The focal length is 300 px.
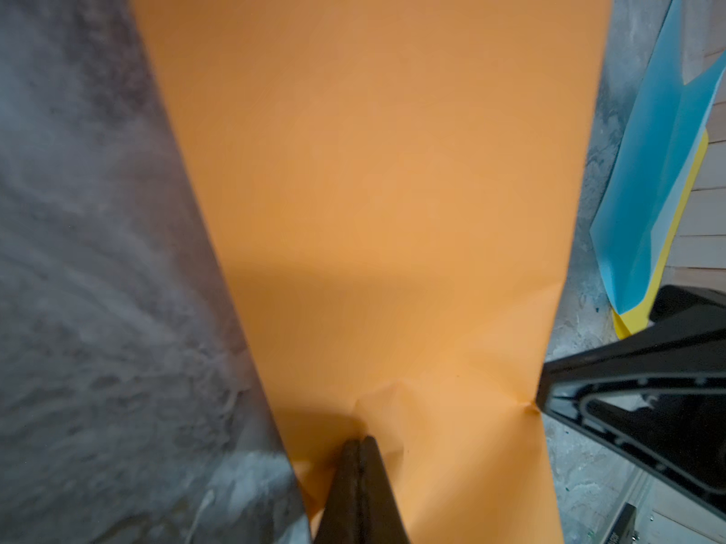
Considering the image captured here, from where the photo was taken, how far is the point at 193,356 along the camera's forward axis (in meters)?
0.066

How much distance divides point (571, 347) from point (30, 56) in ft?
0.875

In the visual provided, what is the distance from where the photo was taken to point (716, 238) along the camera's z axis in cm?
47.2

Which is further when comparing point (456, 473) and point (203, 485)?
point (456, 473)

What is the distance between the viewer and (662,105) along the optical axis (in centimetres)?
28.7

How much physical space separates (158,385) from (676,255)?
71.8 centimetres

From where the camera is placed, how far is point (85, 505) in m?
0.056

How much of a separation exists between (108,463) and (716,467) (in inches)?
7.33

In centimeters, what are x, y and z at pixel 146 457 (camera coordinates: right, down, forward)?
(-4.4, 3.6, 6.2)

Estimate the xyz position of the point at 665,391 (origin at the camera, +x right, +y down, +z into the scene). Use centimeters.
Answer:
(10.9, 4.0, 10.9)

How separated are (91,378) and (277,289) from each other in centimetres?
3.7

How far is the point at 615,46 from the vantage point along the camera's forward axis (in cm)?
20.8

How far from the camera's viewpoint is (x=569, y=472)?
0.775 ft

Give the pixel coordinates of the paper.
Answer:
[380, 212]

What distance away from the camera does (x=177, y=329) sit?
6.3 cm

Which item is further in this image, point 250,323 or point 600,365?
point 600,365

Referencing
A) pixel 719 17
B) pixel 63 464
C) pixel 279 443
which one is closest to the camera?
pixel 63 464

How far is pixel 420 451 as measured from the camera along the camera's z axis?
10.3cm
